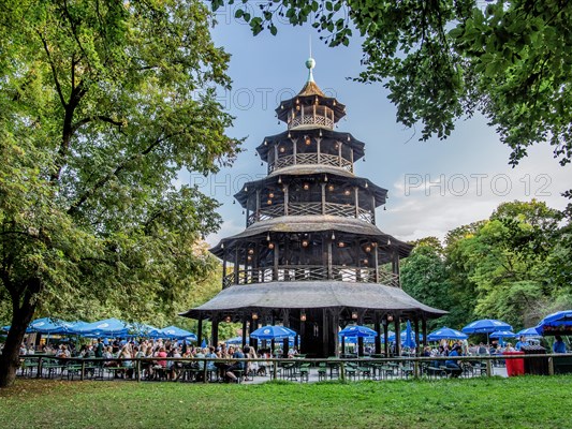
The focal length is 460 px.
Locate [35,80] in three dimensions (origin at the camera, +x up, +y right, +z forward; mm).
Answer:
(4287, -8019, 15076)

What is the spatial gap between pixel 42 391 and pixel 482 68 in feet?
49.4

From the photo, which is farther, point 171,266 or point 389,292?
point 389,292

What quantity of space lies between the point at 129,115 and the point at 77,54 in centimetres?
243

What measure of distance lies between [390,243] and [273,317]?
10.1 m

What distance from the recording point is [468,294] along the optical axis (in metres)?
51.0

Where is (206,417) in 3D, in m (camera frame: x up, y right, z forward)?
(-4.04, -1.58, 9.28)

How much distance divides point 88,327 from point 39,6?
20724mm

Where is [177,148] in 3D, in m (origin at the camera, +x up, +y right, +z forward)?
(2.15, -3.53, 15.24)

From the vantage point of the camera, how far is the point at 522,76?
5.65 metres

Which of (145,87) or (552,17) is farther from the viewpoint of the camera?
(145,87)

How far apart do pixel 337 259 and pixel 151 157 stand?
18317mm

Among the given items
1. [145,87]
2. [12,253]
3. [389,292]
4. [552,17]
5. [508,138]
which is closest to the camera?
[552,17]

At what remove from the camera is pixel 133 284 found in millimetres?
13889

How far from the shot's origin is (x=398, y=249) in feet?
103

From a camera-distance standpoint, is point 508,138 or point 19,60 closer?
point 508,138

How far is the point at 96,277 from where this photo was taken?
13746mm

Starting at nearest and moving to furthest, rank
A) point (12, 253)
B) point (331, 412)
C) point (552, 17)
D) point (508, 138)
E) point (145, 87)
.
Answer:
point (552, 17) → point (508, 138) → point (331, 412) → point (12, 253) → point (145, 87)

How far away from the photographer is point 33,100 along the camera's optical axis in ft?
49.9

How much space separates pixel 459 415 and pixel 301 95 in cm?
3041

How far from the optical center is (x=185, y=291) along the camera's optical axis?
16.1 m

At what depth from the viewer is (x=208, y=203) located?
15828 millimetres

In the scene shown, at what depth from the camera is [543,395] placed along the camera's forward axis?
1118 centimetres
